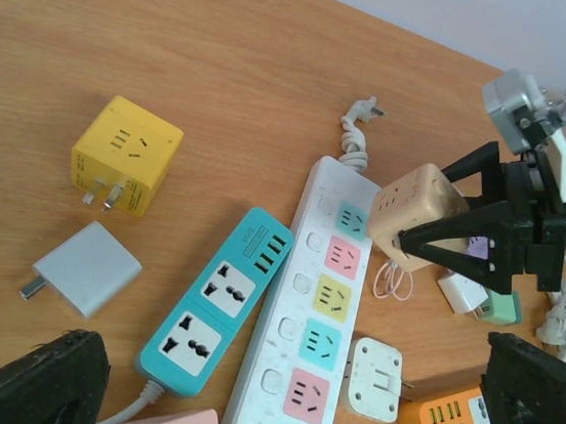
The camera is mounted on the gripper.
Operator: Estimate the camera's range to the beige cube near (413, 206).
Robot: 28.5 cm
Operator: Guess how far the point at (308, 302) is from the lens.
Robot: 33.6 cm
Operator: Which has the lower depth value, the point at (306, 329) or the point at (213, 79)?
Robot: the point at (306, 329)
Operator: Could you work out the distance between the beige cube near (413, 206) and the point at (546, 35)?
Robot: 61.7 cm
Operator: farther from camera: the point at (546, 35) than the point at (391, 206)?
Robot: yes
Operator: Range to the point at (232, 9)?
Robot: 48.8 cm
